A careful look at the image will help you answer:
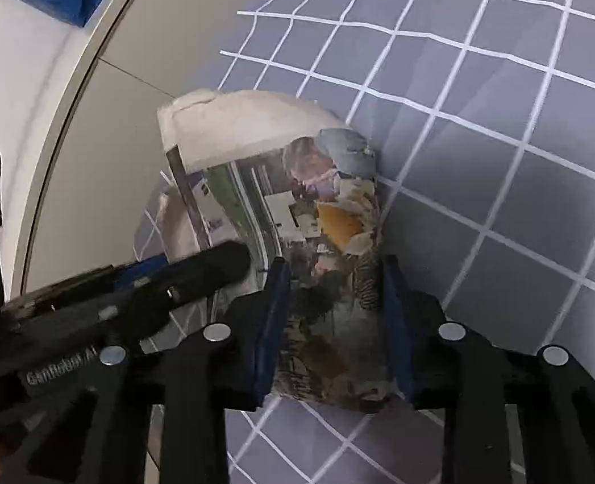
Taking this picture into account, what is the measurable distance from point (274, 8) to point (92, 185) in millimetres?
359

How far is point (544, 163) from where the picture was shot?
0.306 ft

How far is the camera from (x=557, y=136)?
0.296 ft

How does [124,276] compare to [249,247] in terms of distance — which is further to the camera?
[124,276]

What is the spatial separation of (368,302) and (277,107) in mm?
76

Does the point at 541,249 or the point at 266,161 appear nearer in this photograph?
the point at 541,249

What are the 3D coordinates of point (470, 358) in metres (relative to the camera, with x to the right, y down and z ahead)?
(0.039, 0.029, 0.072)

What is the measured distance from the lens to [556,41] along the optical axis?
0.089 meters

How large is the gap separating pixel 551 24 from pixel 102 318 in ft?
0.636

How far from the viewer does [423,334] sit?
84 mm

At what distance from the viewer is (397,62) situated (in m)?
0.133

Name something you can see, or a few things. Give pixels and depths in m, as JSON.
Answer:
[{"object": "checked tablecloth", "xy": [589, 84], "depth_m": 0.082}]

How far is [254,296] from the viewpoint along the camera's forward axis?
10.1cm

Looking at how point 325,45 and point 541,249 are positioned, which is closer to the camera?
point 541,249

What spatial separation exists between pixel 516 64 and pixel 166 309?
159 mm

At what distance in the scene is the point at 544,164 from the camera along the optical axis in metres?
0.093

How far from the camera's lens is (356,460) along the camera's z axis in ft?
0.399

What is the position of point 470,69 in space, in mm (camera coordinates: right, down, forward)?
(67, -65, 112)
